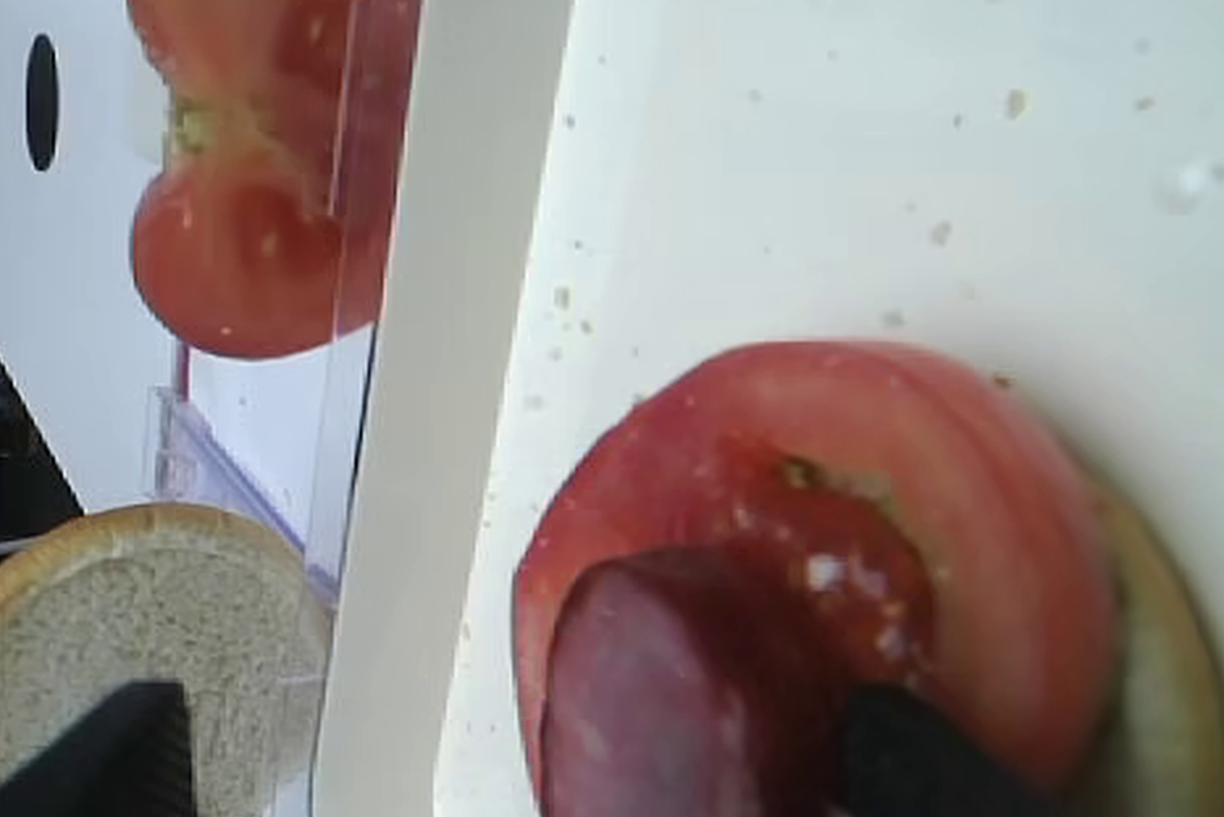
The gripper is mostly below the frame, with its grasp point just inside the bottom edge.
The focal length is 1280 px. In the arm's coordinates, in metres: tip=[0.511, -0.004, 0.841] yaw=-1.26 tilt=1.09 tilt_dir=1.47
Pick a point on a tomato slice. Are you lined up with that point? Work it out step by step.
Tomato slice: at (847, 453)
Where the gripper would land if it went straight down: (636, 763)
Error right in the picture ≈ 0.003 m
Error up in the picture ≈ 0.031 m
Picture right, in the arm's axes = (cos(yaw), sin(yaw)) = (cos(-1.26), sin(-1.26)) = (0.306, -0.952)
Picture up, in the arm's axes = (-sin(yaw), cos(yaw)) = (0.952, 0.306)
Move = error right · picture right + error up · picture up = 0.003 · (0.306, -0.952) + 0.031 · (0.952, 0.306) = (0.030, 0.007) m
Target = tip + move = (0.511, -0.004) + (0.030, 0.007) = (0.541, 0.003) m
Length of the move = √(0.030² + 0.007²) = 0.031 m
Lined up (within 0.02 m)? 0.031 ≥ 0.02, so no
